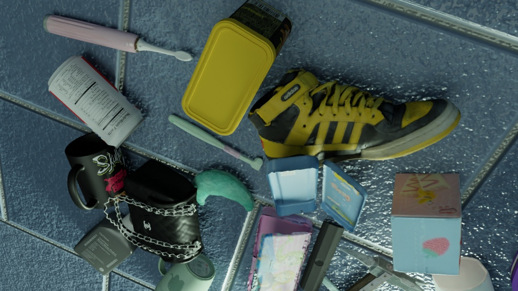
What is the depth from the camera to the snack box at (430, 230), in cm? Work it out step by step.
Edge pixels: (426, 173), (426, 274)
Physical size parallel to the image plane ≈ 12.8 cm
Size in the image = 274 - 173 = 101 px
Focal length ≈ 480 px
Distance from the camera = focal length * physical size / size in the image = 480 * 12.8 / 101 = 60.8 cm
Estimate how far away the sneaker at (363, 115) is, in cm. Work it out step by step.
Edge pixels: (249, 111), (460, 119)
Physical size parallel to the image plane ≈ 24.7 cm
Size in the image = sqrt((460 - 249)^2 + (119 - 111)^2) = 211 px
Distance from the camera = focal length * physical size / size in the image = 480 * 24.7 / 211 = 56.2 cm
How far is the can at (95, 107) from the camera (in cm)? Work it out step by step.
Edge pixels: (58, 67), (131, 134)
Physical size parallel to the image plane ≈ 14.5 cm
Size in the image = sqrt((131 - 58)^2 + (134 - 67)^2) = 99 px
Distance from the camera = focal length * physical size / size in the image = 480 * 14.5 / 99 = 70.3 cm
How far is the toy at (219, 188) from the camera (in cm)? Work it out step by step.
Edge pixels: (194, 186), (251, 193)
Physical size parallel to the image plane ≈ 8.9 cm
Size in the image = sqrt((251 - 194)^2 + (193 - 186)^2) = 57 px
Distance from the camera = focal length * physical size / size in the image = 480 * 8.9 / 57 = 74.9 cm
